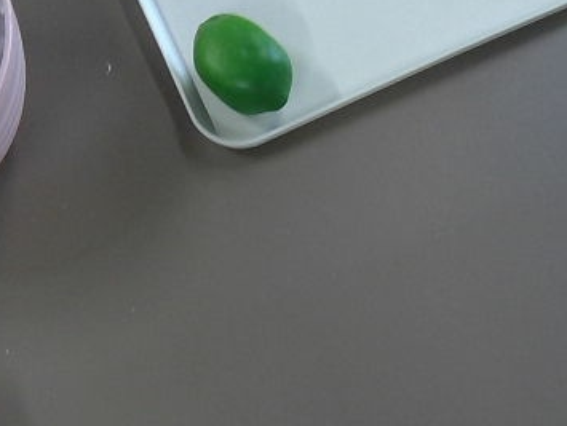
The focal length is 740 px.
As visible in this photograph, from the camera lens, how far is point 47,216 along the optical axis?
18.58 inches

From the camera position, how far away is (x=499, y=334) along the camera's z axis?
430 millimetres

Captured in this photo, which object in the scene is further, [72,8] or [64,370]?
[72,8]

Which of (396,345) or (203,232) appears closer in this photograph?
(396,345)

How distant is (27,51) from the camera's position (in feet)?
1.68

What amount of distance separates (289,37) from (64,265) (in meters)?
0.21

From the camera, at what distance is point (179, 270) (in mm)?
455

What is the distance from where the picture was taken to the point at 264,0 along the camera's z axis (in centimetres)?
51.3

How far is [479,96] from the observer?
481mm

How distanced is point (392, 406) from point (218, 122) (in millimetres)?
209

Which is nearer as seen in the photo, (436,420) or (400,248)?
(436,420)

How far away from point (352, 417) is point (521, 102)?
0.23 m

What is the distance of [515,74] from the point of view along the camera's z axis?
485mm

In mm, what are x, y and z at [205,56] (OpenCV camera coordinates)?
(-47, -94, 455)

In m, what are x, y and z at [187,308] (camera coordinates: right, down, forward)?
(-0.058, 0.058, 0.446)

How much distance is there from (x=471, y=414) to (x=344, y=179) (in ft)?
0.53

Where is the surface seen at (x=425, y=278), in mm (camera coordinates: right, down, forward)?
(85, 39, 444)

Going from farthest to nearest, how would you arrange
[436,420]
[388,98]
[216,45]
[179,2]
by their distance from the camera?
[179,2]
[388,98]
[216,45]
[436,420]

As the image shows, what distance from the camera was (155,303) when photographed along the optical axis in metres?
0.45

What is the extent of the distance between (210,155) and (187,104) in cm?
3.5

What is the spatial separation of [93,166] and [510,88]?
0.27m

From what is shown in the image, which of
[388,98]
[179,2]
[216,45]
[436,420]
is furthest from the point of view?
[179,2]

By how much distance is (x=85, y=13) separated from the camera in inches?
20.45
